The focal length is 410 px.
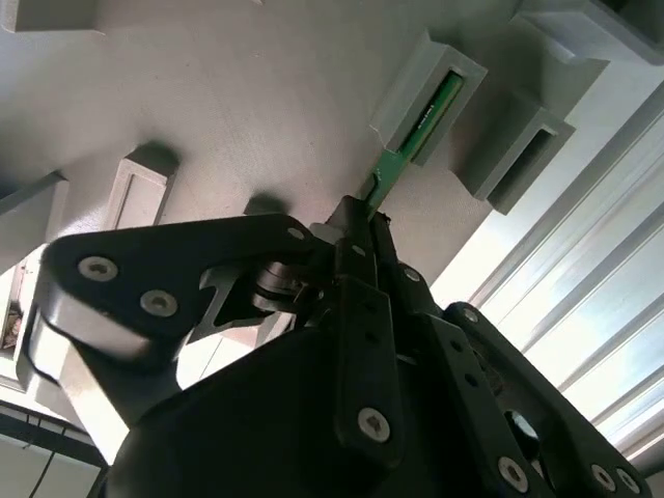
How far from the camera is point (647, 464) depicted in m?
0.260

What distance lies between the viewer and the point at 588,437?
91 millimetres

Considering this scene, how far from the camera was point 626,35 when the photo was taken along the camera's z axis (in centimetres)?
10.3

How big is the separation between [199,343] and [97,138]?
113mm

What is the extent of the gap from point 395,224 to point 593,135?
85mm

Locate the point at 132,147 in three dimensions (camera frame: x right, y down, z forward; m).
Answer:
(-0.076, -0.038, 0.157)

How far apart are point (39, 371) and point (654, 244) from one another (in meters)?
0.229

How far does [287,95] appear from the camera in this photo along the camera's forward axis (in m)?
0.147

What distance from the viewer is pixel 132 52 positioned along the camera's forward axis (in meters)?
0.140

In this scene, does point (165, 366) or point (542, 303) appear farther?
point (542, 303)

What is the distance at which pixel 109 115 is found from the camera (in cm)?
15.1

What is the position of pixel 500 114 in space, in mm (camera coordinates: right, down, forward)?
(61, -47, 148)

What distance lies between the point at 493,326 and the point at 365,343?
57 millimetres

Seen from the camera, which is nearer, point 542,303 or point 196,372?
point 542,303

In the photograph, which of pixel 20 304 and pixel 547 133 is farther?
pixel 20 304

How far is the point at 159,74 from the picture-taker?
144mm

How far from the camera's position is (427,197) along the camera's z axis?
0.545ft

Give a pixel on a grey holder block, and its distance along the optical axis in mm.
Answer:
(449, 63), 121 mm
